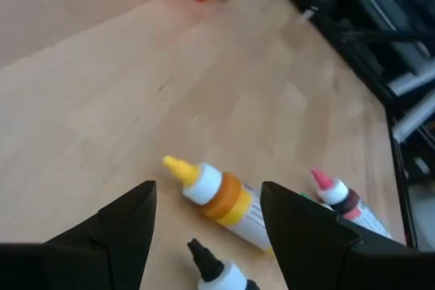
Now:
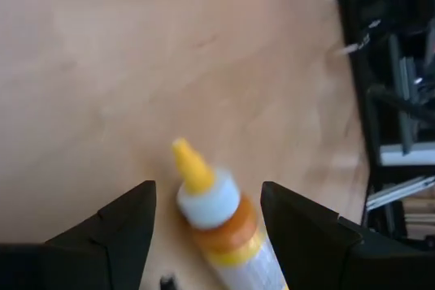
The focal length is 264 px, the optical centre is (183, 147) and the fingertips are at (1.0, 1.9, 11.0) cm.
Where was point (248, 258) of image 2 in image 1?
[244, 211]
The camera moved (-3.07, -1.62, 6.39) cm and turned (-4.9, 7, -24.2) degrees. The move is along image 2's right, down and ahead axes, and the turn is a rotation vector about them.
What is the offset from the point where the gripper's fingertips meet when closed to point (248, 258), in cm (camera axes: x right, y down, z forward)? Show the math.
In image 1: (244, 211)
Lens distortion: small
Corrected for the turn = (244, 211) rotated by (4.9, -7, 24.2) degrees = (185, 199)
Shift in x = 185 - 248 = -63 px
Pixels from centre = 185 - 183 = 2 px
Depth = (focal length * move right - pixels from centre * move ahead) / shift = (264 * (-3.07) - 2 * 6.39) / (-63) = (-810.48 - 12.78) / (-63) = -823.26 / (-63) = 13.1 cm
Right of the camera = (x - centre x) * depth / focal length = (248 - 183) * 13.1 / 264 = 3.2 cm
Down from the camera = (y - centre y) * depth / focal length = (258 - 147) * 13.1 / 264 = 5.5 cm
From the fingertips = (right, down, depth) - fingertips = (3.2, 5.5, 13.1) - (1.0, 1.9, 11.0) = (2.2, 3.6, 2.1) cm
Is that point where the fingertips would close? no
